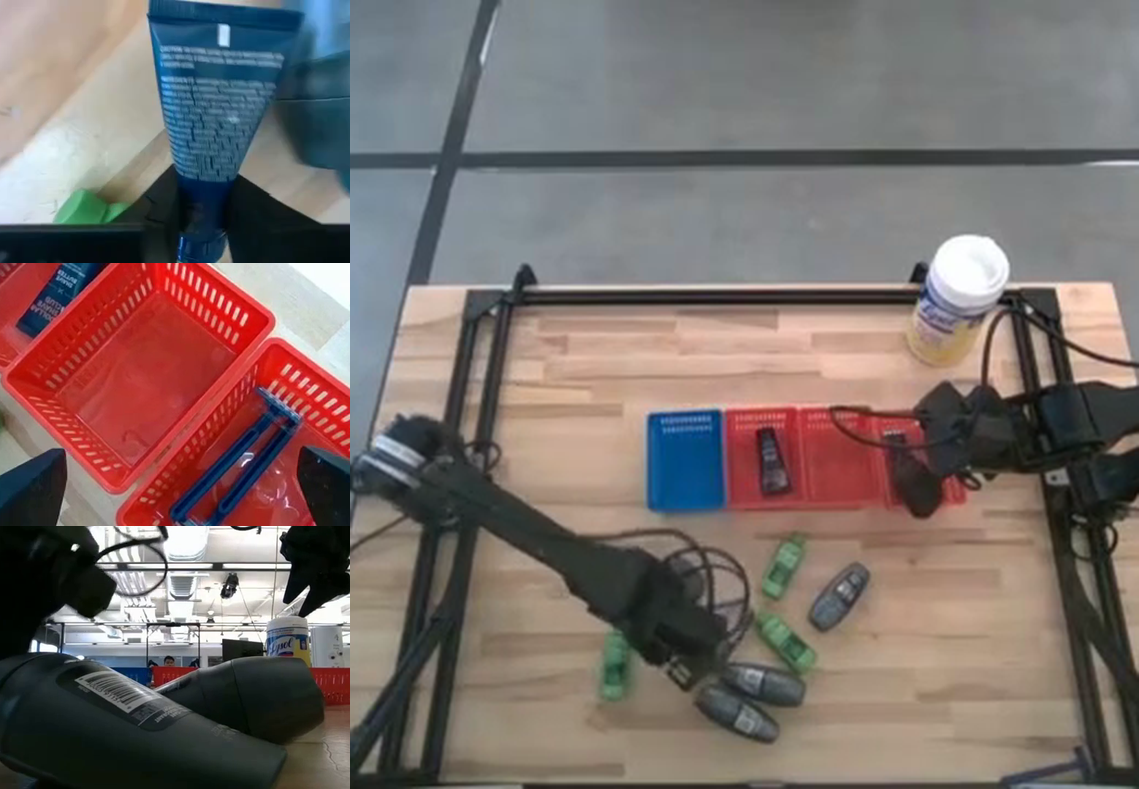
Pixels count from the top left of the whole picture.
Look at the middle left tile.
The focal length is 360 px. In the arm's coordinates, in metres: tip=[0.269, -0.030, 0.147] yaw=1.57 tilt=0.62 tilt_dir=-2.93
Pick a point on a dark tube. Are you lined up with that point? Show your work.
Dark tube: at (57, 284)
Going straight down, the gripper lands at: (202, 482)
Offset right in the picture: about -0.113 m
Offset up in the picture: about 0.158 m
Picture right, in the arm's axes = (cos(yaw), sin(yaw)) = (cos(1.57), sin(1.57)) = (0.001, 1.000)
Picture up, in the arm's axes = (-sin(yaw), cos(yaw)) = (-1.000, 0.001)
Move = offset right * picture right + offset up * picture up = -0.113 * (0.001, 1.000) + 0.158 * (-1.000, 0.001) = (-0.158, -0.113) m
New position = tip + move = (0.269, -0.030) + (-0.158, -0.113) = (0.111, -0.143) m
Distance to move = sqrt((-0.158)^2 + (-0.113)^2) = 0.194 m
Lined up (within 0.02 m)? 0.194 >= 0.02, so no
